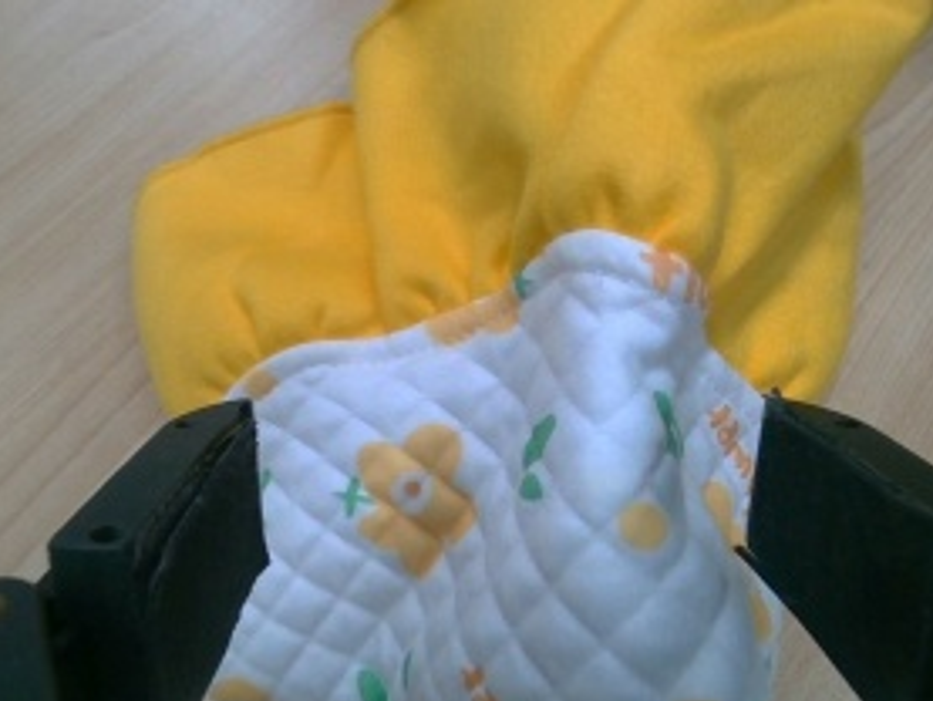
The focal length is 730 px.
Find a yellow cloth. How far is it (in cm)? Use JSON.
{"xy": [651, 119], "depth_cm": 14.1}
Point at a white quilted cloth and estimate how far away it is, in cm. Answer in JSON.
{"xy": [607, 615], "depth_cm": 11.1}
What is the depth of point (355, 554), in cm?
15.0
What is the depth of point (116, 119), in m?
0.24
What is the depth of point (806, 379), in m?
0.18
